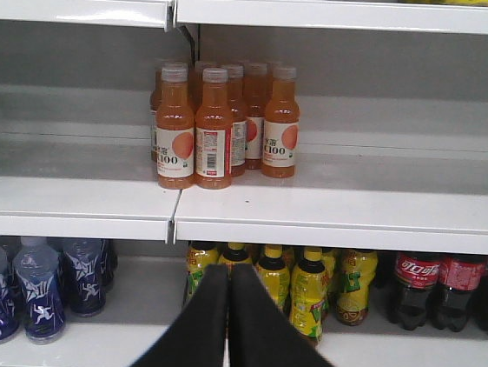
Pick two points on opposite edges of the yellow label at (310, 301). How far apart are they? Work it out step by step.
Physical span ≈ 5.4 cm
Edge pixels: (292, 300), (323, 303)
Span in the image = √((323 − 292)² + (303 − 300)²) = 31 px
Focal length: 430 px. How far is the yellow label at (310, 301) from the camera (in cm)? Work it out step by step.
Depth = focal length × physical span ÷ span in the image = 430 × 5.4 ÷ 31 = 74.9 cm
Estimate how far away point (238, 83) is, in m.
0.741
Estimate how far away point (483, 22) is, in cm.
50.8
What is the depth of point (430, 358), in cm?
80.4
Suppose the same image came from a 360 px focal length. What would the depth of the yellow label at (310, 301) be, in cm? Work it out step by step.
Depth = focal length × physical span ÷ span in the image = 360 × 5.4 ÷ 31 = 62.7 cm
